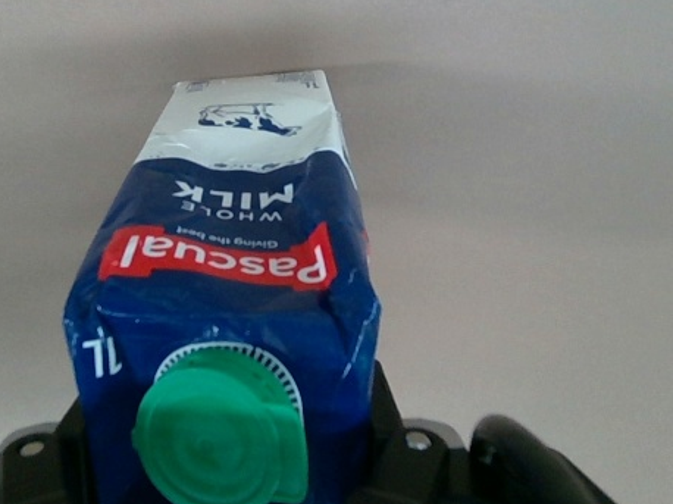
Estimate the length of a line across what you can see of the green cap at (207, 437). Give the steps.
Physical size ≈ 3.3 cm
Endpoints: (139, 457), (298, 412)
Apparent size = √((298 − 139)² + (457 − 412)²) = 165 px
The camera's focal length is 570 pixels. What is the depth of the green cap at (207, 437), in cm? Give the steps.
Distance = focal length × physical size / apparent size = 570 × 3.3 / 165 = 11.4 cm
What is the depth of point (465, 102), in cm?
32.3
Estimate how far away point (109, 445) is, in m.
0.120
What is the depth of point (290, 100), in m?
0.244
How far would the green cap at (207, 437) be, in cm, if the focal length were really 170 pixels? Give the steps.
Distance = focal length × physical size / apparent size = 170 × 3.3 / 165 = 3.4 cm
